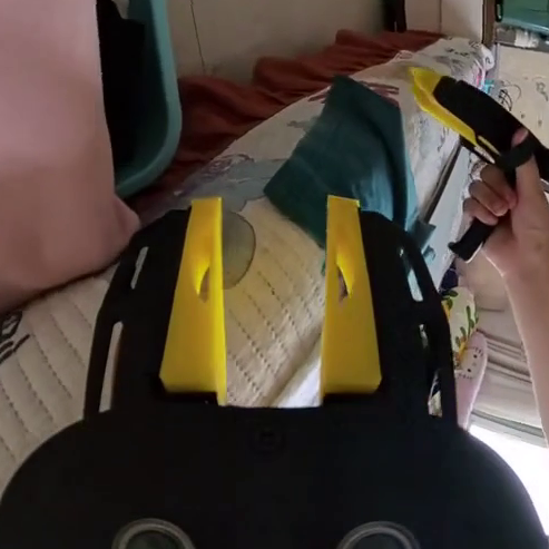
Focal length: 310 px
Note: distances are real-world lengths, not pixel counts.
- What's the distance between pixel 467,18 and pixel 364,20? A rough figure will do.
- 0.51 meters
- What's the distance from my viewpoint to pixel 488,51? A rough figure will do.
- 1.01 meters
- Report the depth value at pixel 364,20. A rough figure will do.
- 1.08 meters
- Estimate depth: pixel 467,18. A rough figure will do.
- 0.93 meters
